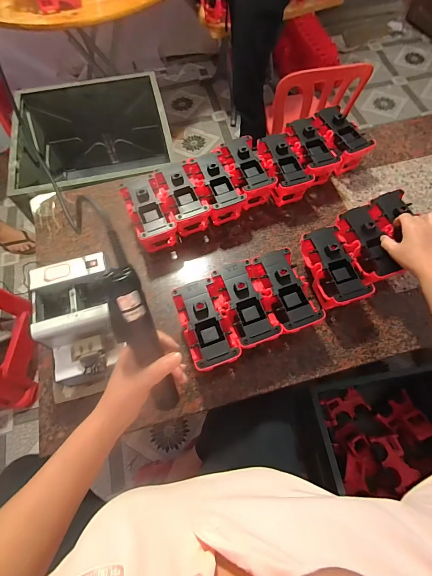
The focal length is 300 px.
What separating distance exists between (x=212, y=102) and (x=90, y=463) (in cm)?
226.8

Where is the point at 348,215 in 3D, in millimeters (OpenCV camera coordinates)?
(264, -145, 596)

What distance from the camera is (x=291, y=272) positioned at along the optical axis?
55.0 centimetres

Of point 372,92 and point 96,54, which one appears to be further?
point 372,92

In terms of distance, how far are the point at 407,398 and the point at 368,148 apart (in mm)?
888

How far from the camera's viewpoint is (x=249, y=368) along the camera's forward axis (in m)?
0.58

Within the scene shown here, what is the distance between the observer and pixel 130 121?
3.707 feet

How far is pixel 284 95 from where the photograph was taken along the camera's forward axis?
3.763 feet

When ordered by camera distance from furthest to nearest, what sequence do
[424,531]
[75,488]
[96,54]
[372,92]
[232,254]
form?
1. [372,92]
2. [96,54]
3. [232,254]
4. [75,488]
5. [424,531]

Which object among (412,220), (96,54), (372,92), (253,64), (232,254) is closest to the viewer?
(412,220)

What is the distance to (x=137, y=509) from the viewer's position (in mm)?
276

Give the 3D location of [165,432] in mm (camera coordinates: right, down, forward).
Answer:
(-191, 543, 1136)

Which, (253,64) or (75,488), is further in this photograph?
(253,64)

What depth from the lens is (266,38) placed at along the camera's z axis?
1085mm

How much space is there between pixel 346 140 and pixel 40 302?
0.73 m

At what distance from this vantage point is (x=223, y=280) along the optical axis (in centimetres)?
54.5

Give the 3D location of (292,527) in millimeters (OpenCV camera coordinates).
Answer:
(62, 195, 247)

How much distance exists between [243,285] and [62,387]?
373 millimetres

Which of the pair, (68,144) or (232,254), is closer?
(232,254)

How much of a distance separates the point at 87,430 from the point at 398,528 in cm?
30.1

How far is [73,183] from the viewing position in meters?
0.78

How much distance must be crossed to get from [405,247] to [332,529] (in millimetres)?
445

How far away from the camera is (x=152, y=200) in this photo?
2.056 feet
